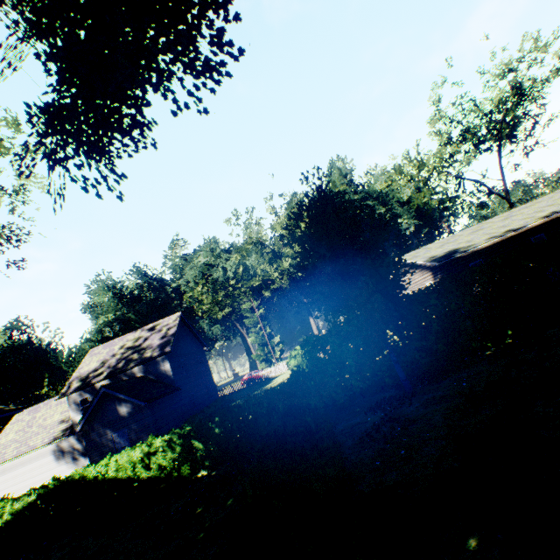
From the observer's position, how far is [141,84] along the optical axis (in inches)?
302

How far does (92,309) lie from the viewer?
65.4 meters

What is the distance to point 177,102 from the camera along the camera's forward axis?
8148 millimetres

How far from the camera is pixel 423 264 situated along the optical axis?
914 inches

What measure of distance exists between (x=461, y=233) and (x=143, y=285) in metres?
66.1

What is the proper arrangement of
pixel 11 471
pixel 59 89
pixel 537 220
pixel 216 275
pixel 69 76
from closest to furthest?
pixel 59 89
pixel 69 76
pixel 537 220
pixel 11 471
pixel 216 275

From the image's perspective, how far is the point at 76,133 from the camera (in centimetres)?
693

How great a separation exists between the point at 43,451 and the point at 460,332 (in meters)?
35.0

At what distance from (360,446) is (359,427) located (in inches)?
55.3

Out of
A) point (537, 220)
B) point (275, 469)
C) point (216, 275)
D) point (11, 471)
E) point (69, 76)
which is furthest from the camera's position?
point (216, 275)

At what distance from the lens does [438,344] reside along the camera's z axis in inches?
433

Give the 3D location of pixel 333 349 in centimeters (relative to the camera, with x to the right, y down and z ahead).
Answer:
(220, 285, 1145)

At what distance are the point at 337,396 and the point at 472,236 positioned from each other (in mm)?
19952

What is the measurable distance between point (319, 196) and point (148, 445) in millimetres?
11976

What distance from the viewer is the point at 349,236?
35.0 ft

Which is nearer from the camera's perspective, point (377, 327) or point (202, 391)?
point (377, 327)

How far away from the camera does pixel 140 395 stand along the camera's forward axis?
21.0 meters

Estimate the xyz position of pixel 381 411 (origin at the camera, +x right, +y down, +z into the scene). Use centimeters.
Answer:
(342, 446, 948)

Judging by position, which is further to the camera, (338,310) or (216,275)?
(216,275)

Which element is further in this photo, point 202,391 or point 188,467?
point 202,391

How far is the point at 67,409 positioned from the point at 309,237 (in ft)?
107

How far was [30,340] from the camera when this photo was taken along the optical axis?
66.8m

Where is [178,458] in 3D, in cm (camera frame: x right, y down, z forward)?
(-393, 695, 1088)
